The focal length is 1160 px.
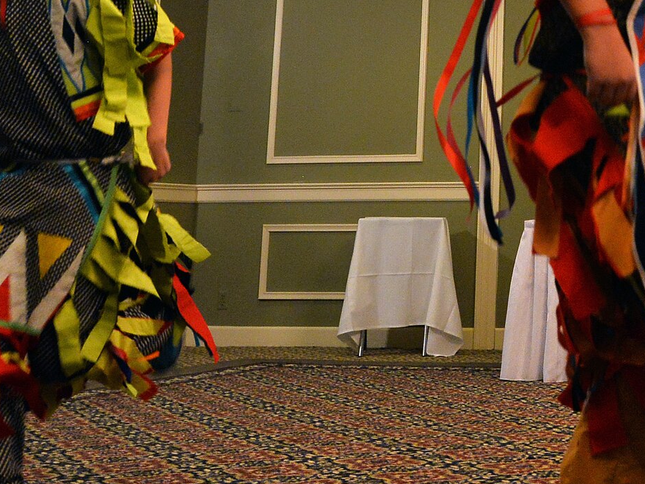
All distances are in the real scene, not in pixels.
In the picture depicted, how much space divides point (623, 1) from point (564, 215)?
297mm

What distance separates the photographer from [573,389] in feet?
5.47

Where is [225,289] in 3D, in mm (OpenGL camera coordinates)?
(-602, -292, -7264)

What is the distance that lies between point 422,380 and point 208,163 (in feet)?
8.68

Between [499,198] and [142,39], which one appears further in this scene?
[499,198]

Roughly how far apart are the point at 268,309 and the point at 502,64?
207 centimetres

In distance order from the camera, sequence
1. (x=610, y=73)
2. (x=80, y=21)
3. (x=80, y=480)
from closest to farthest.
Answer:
(x=610, y=73), (x=80, y=21), (x=80, y=480)

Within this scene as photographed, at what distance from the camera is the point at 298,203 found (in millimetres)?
7142

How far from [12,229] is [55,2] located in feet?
1.32

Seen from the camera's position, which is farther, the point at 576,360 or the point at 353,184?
the point at 353,184

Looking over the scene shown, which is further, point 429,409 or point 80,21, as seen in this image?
point 429,409

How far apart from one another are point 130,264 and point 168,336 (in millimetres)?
162

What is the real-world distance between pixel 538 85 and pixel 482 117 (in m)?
0.10

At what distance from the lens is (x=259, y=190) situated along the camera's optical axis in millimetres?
7190

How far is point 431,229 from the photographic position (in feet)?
21.5

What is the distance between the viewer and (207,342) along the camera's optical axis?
217 centimetres

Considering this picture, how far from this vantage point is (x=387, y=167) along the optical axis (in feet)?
23.0

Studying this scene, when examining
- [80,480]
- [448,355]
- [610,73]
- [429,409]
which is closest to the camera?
[610,73]

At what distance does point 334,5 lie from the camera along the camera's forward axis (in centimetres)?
716

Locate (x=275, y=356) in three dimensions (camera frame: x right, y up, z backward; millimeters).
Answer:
(-258, -625, -6385)

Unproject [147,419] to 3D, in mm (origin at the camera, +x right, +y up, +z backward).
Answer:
(-568, -574, -3807)

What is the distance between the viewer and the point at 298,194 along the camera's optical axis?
23.4ft

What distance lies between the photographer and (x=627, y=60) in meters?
1.42
